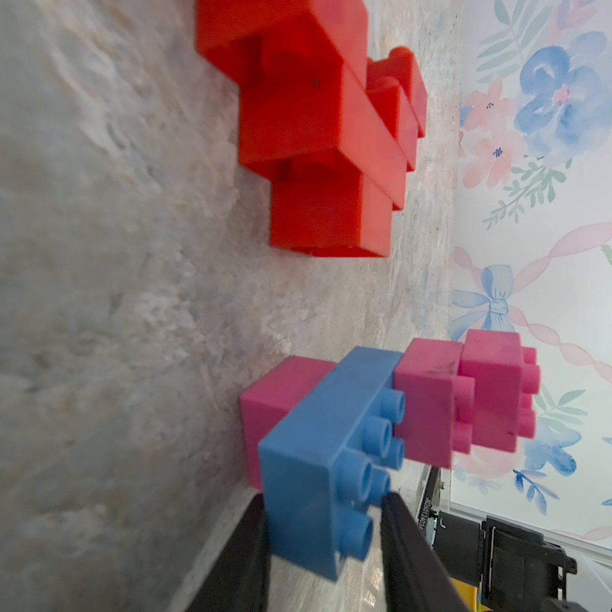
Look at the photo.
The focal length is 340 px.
Query: Is the end effector offset to the left relative to the pink lego brick located at (433, 430)?
[A] No
[B] Yes
Result: [B] Yes
Query: For the blue brick located at (321, 449) to reach the pink lego brick located at (433, 430), which depth direction relative to the camera is needed: farther or closer?
[A] farther
[B] closer
Result: [A] farther
Query: Which sideways direction, as seen in the image, moves the gripper away from the pink block located at (280, 389)?
[A] left
[B] right
Result: [B] right
